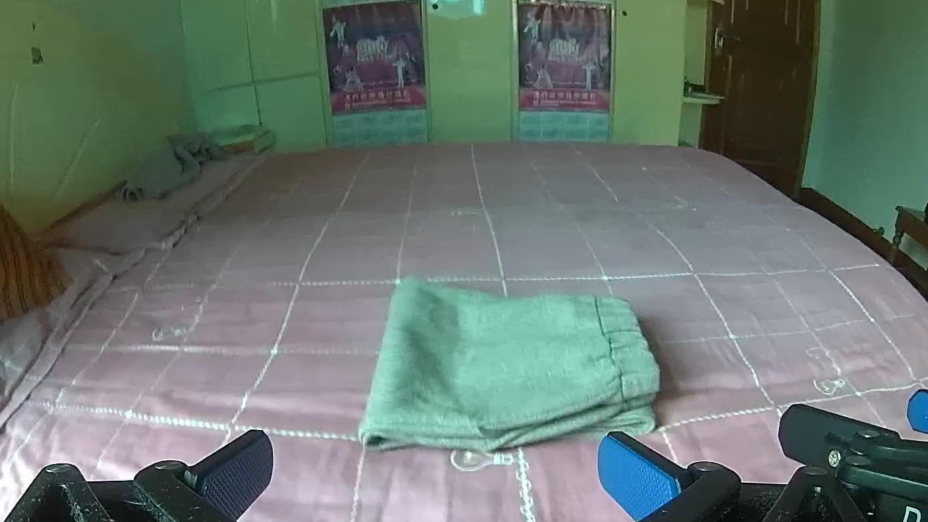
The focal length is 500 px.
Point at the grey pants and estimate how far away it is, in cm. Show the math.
Location: (504, 369)
Opposite edges: (376, 360), (660, 389)
Span in pixels = √((660 − 376)² + (389 − 360)²) = 285 px
Real span ≈ 29.4 cm
Depth = focal length × real span / span in pixels = 500 × 29.4 / 285 = 51.6 cm
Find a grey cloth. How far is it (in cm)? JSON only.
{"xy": [171, 169], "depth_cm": 119.7}
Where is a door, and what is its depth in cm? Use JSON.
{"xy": [757, 22], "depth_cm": 192.9}
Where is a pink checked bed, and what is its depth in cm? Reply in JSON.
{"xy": [504, 216], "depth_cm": 93.1}
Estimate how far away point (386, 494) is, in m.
0.41
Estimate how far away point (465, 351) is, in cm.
54.9
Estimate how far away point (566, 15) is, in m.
1.67
